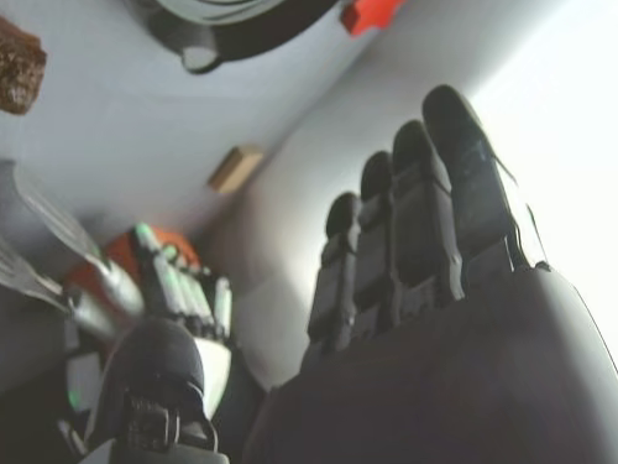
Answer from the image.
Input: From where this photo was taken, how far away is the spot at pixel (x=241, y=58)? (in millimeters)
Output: About 282 millimeters.
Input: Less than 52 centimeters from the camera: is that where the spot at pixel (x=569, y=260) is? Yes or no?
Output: Yes.
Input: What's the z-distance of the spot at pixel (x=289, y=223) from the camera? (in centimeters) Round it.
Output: 54 centimeters.
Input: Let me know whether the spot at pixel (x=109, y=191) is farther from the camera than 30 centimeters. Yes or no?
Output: Yes.
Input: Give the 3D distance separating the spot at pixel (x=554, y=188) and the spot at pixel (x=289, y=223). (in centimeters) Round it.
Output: Straight line: 31 centimeters.
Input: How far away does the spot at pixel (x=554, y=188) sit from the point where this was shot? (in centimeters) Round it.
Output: The camera is 40 centimeters from the spot at pixel (x=554, y=188).
